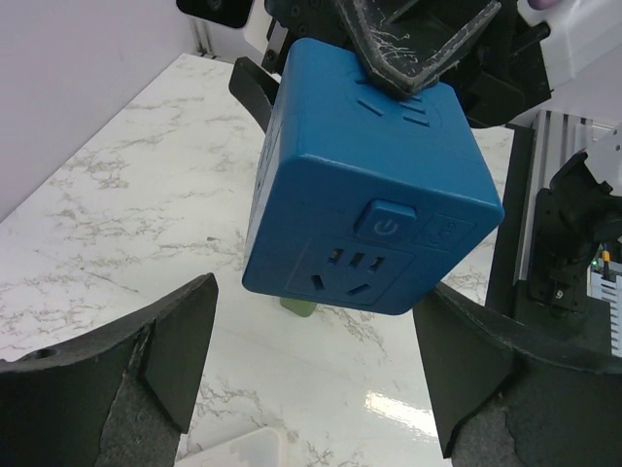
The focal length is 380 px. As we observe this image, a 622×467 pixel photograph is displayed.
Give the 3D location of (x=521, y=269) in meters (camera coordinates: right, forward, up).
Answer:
(0.278, 0.515, -0.048)

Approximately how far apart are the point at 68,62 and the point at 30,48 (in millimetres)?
60

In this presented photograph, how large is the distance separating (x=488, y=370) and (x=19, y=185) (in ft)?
2.37

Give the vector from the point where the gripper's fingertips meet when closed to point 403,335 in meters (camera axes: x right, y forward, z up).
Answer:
(0.109, 0.320, -0.105)

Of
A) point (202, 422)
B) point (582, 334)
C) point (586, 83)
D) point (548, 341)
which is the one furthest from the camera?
point (586, 83)

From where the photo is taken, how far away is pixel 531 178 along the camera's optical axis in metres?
0.61

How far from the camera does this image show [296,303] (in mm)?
479

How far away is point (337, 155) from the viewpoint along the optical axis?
3.40 inches

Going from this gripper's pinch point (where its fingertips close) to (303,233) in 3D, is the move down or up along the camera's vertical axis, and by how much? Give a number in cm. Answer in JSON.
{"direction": "up", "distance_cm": 1.9}

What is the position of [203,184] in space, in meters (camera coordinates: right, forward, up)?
(-0.182, 0.614, 0.081)

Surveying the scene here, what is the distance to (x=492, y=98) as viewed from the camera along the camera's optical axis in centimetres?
25.2

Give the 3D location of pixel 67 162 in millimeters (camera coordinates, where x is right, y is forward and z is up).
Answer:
(-427, 647, 123)

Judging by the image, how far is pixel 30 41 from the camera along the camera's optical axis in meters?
0.54

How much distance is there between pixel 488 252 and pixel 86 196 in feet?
2.03

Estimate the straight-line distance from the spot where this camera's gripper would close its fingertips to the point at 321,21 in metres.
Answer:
0.13

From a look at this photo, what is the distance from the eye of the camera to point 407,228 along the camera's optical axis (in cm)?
9.7

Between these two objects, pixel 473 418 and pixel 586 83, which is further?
pixel 586 83

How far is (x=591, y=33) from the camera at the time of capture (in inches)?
9.57

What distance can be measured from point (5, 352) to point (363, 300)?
1.756ft

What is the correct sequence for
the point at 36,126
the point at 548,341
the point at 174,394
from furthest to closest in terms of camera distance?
the point at 36,126, the point at 174,394, the point at 548,341

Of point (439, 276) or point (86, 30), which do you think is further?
point (86, 30)

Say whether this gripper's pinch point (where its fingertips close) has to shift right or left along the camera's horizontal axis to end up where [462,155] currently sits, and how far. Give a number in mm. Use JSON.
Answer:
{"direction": "right", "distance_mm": 41}

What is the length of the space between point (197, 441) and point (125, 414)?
1.261 ft

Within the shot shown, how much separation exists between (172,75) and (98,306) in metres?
0.52

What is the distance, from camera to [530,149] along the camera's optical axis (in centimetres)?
65.4

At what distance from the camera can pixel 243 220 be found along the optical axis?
1.873 ft

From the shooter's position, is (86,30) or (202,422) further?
(86,30)
